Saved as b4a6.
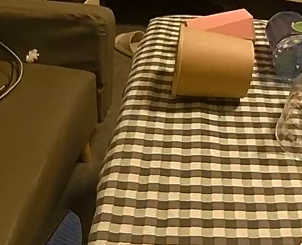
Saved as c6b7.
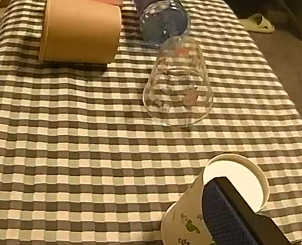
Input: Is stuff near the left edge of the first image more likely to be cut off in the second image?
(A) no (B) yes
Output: B
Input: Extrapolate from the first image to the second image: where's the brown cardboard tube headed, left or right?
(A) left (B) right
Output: A
